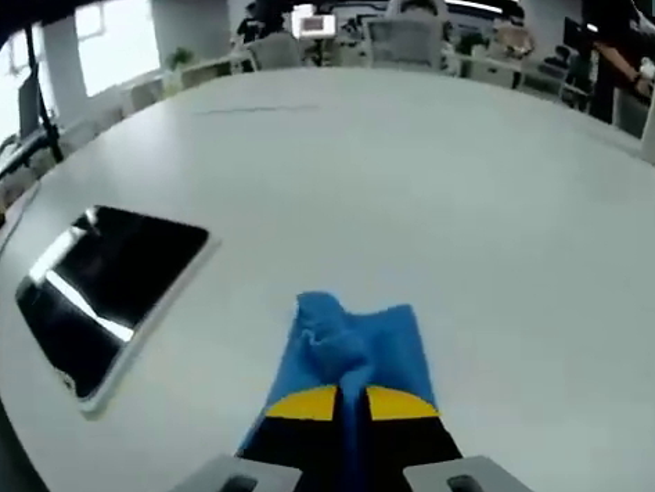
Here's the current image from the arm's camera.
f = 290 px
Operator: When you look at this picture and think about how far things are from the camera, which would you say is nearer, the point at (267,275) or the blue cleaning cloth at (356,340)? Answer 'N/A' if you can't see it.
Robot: the blue cleaning cloth at (356,340)
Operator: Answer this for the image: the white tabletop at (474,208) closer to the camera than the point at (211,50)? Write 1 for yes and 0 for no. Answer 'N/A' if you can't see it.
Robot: 1
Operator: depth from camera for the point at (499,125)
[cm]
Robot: approximately 41.5 cm
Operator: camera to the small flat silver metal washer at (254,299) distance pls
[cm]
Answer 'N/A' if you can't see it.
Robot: N/A
